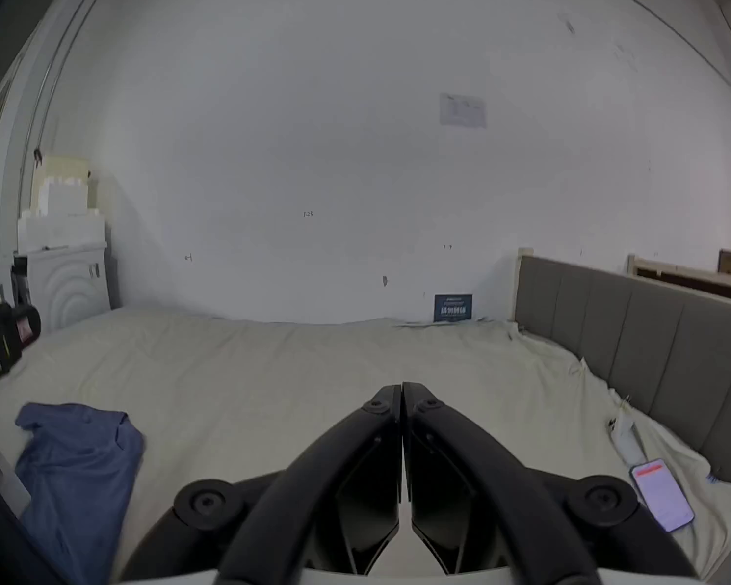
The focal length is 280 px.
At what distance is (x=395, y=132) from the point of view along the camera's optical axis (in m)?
1.06

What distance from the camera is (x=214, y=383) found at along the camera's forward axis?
0.65 m

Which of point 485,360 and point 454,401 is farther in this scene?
point 485,360

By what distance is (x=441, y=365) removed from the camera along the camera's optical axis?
0.76 meters

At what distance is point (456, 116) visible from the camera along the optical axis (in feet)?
3.35

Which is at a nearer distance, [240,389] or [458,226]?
[240,389]

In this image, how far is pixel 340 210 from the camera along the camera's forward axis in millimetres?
1141

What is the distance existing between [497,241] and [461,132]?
0.52 m

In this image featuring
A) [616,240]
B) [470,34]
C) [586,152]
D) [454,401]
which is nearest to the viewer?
[454,401]

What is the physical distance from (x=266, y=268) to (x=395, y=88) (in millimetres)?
991

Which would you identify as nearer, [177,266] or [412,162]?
[412,162]

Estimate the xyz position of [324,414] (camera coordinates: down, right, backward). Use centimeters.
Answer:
(26.3, -9.5, -57.1)

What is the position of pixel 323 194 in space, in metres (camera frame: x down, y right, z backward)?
(-0.411, -0.188, -1.129)

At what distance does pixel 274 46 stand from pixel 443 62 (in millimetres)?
835

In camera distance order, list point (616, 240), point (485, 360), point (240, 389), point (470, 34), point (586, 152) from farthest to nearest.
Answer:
point (616, 240)
point (586, 152)
point (470, 34)
point (485, 360)
point (240, 389)

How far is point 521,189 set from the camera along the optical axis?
107.7 cm

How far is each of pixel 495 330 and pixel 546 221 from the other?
61.1 cm

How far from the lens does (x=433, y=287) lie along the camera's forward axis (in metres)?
1.19

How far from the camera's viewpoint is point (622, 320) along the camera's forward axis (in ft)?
1.51

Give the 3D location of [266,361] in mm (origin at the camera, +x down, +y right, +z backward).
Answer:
(210, -301, -800)

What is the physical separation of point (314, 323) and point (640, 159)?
209.0cm

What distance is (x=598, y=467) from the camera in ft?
0.99

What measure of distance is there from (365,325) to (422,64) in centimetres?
120.9
